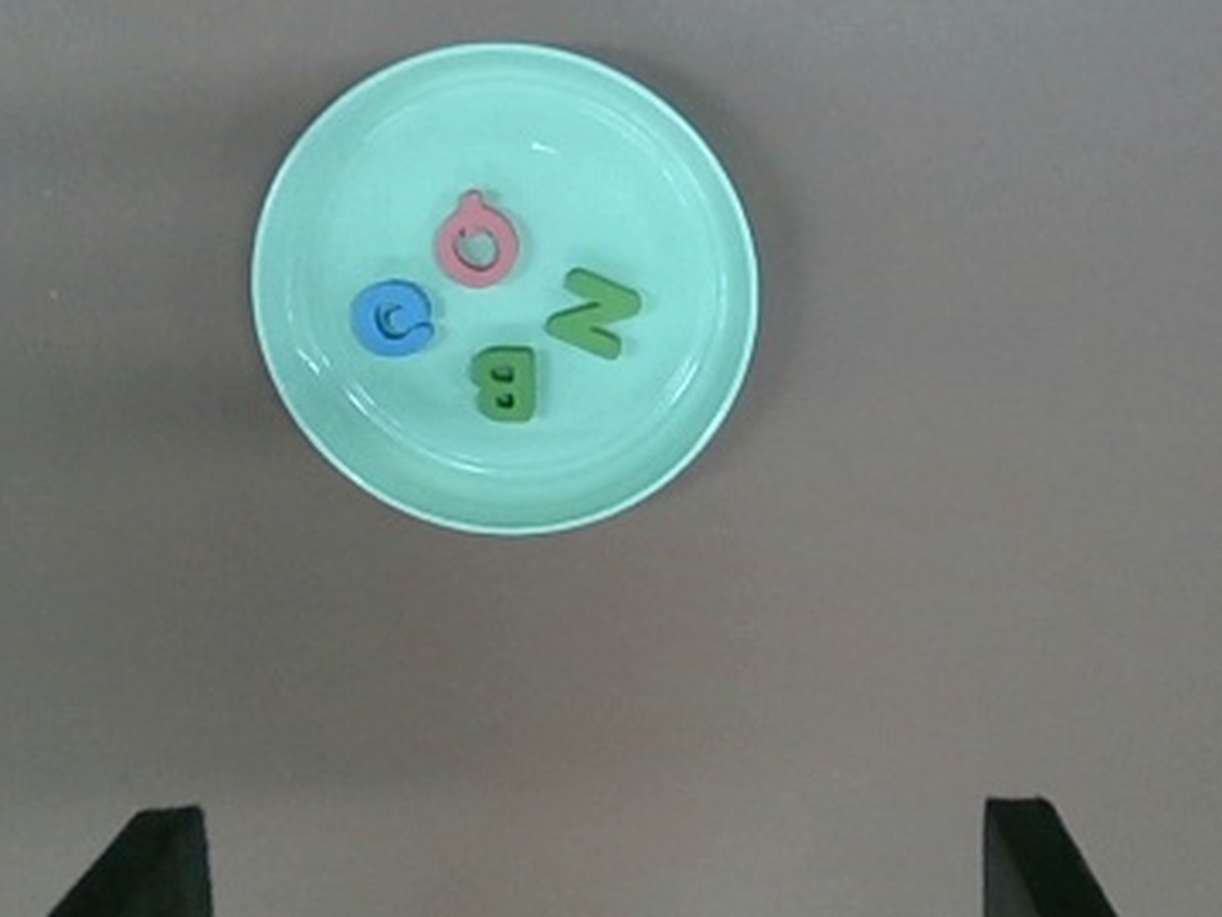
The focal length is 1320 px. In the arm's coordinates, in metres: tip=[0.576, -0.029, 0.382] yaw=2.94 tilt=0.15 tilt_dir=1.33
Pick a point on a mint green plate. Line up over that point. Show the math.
Mint green plate: pixel (507, 266)
Spot straight below the gripper: (651, 250)
Gap right in the picture ≈ -0.058 m
Gap up in the picture ≈ -0.005 m
Picture right, in the arm's axes = (cos(yaw), sin(yaw)) = (cos(2.94), sin(2.94)) = (-0.980, 0.200)
Picture up, in the arm's axes = (-sin(yaw), cos(yaw)) = (-0.200, -0.980)
Move = gap right * picture right + gap up * picture up = -0.058 * (-0.980, 0.200) + (-0.005) * (-0.200, -0.980) = (0.058, -0.007) m
Goal = tip + move = (0.576, -0.029) + (0.058, -0.007) = (0.634, -0.036) m
Length of the move = sqrt(0.058^2 + (-0.007)^2) = 0.058 m
Lined up before the move (within 0.02 m)? 0.058 >= 0.02, so no
